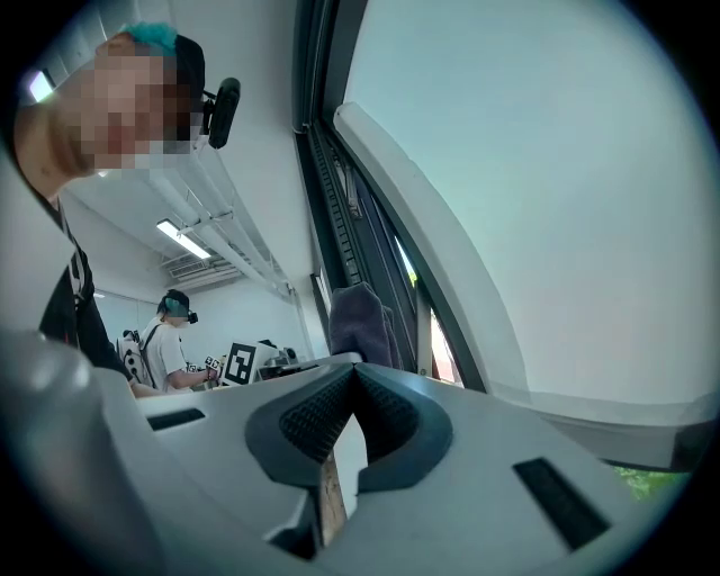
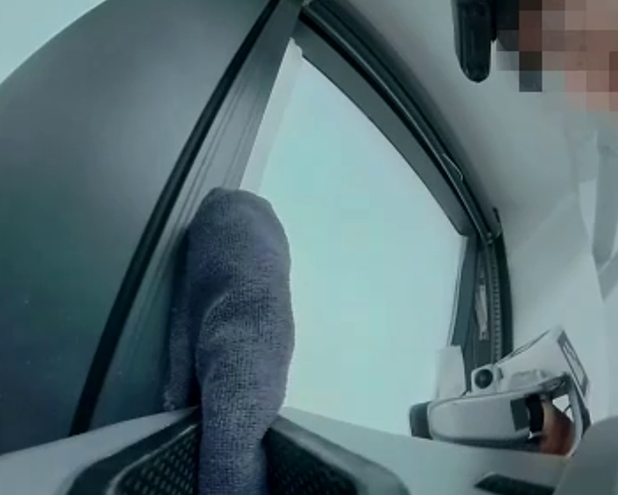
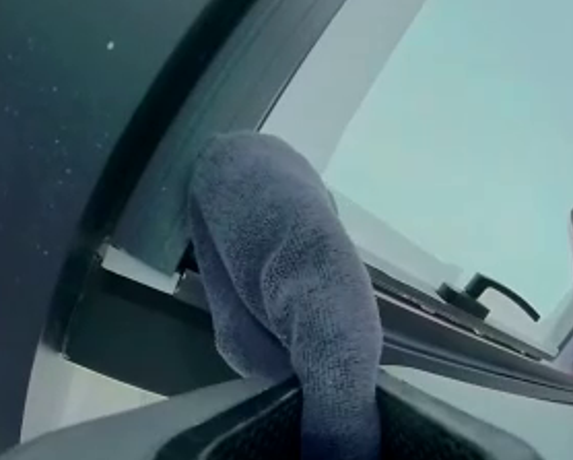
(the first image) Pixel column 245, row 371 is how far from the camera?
~18 centimetres.
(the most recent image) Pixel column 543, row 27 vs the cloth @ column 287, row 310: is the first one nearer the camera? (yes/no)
No.
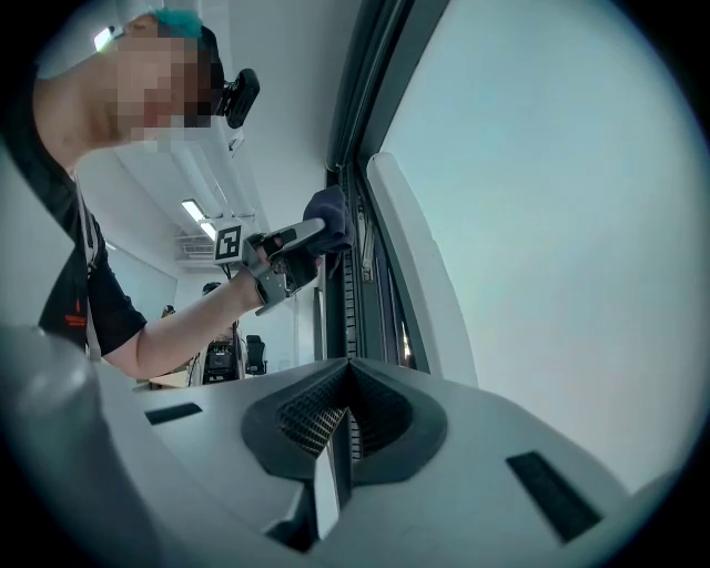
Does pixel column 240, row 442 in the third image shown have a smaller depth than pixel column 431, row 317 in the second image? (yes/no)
Yes.
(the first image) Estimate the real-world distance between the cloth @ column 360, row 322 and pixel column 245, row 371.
~16 centimetres.
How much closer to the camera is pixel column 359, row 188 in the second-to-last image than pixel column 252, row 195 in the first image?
25 centimetres.
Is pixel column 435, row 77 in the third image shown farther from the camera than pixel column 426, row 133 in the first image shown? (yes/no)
Yes.
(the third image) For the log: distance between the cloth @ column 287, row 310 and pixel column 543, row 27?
~52 centimetres.
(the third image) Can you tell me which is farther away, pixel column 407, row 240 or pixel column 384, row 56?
Pixel column 407, row 240.
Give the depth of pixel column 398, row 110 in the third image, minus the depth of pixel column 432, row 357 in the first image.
6 centimetres.
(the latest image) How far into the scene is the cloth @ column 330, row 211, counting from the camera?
~26 centimetres.
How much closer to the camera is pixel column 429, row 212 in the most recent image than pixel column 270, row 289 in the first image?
238 centimetres.
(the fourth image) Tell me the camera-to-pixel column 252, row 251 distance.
~22 centimetres.
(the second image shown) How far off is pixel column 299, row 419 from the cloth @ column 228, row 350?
~4 centimetres.
